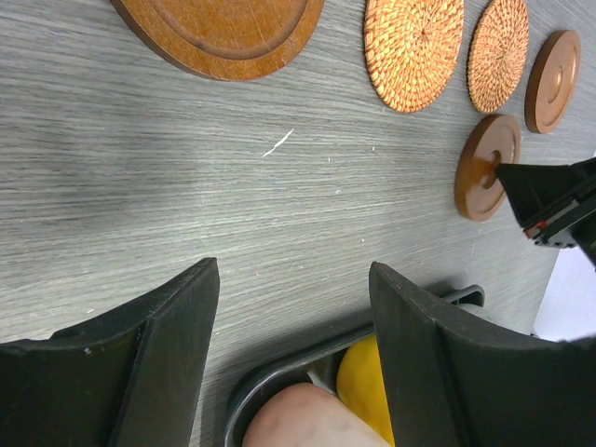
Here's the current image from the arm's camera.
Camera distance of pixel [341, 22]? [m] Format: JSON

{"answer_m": 0.210}

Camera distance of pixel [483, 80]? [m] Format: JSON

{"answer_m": 0.315}

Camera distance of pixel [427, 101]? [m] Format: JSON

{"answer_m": 0.274}

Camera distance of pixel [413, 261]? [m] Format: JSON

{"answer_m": 0.343}

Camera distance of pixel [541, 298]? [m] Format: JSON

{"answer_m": 0.691}

